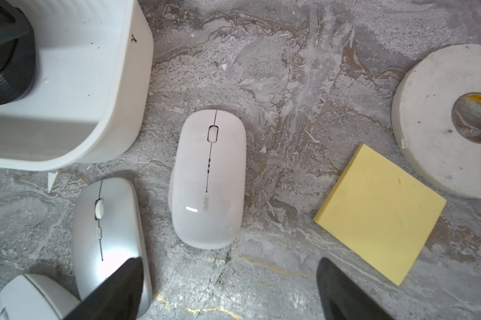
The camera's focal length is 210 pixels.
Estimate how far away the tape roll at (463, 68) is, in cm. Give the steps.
Physical span ≈ 12.3 cm
Edge pixels: (464, 45), (464, 196)
Span in pixels = 196 - 45 = 151 px
Distance from the camera = focal length × physical span / span in pixels = 210 × 12.3 / 151 = 17.1 cm
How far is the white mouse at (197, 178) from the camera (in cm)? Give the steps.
Physical span ≈ 5.9 cm
Edge pixels: (171, 177), (244, 181)
Span in pixels = √((244 - 171)² + (181 - 177)²) = 73 px
Distance from the camera = focal length × physical span / span in pixels = 210 × 5.9 / 73 = 17.0 cm
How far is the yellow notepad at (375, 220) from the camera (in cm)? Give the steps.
Physical span ≈ 7.6 cm
Edge pixels: (355, 252), (407, 173)
Span in pixels = √((407 - 355)² + (252 - 173)²) = 95 px
Distance from the camera = focal length × physical span / span in pixels = 210 × 7.6 / 95 = 16.8 cm
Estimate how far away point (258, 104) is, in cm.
19.9
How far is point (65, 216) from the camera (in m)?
0.196
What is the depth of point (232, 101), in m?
0.201
